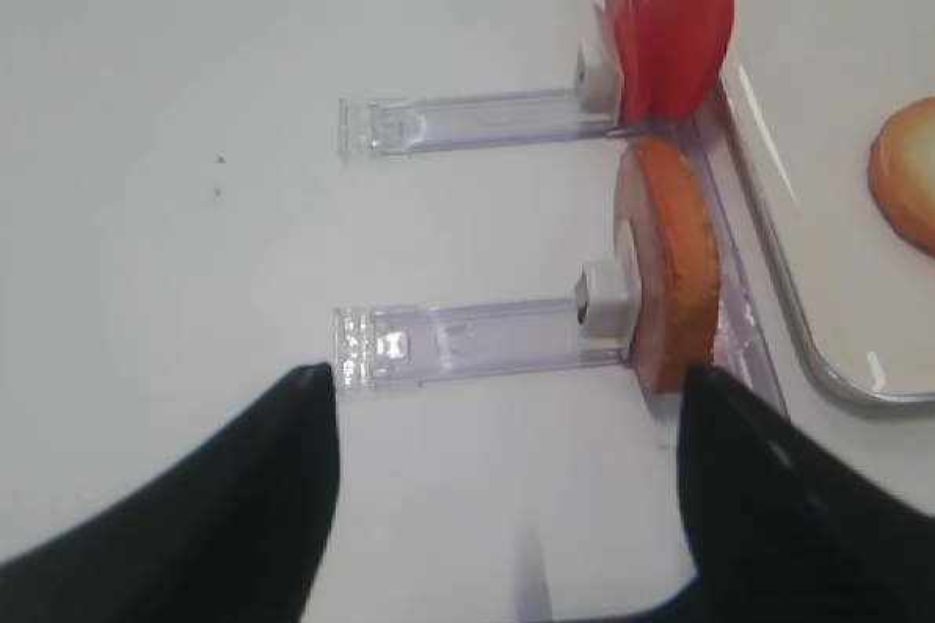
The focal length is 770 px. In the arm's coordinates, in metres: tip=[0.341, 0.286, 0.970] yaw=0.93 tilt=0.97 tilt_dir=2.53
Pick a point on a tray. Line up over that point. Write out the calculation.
Tray: pixel (869, 8)
Going straight down, the gripper lands at: (529, 596)
Gap right in the picture ≈ 0.209 m
Gap up in the picture ≈ 0.308 m
Picture right, in the arm's axes = (cos(yaw), sin(yaw)) = (cos(0.93), sin(0.93)) = (0.598, 0.802)
Picture up, in the arm's axes = (-sin(yaw), cos(yaw)) = (-0.802, 0.598)
Move = gap right × picture right + gap up × picture up = 0.209 × (0.598, 0.802) + 0.308 × (-0.802, 0.598) = (-0.122, 0.352) m
Target = tip + move = (0.341, 0.286) + (-0.122, 0.352) = (0.219, 0.638) m
Distance to move = √((-0.122)² + 0.352²) = 0.373 m
Lined up before the move (within 0.02 m)? 0.373 ≥ 0.02, so no
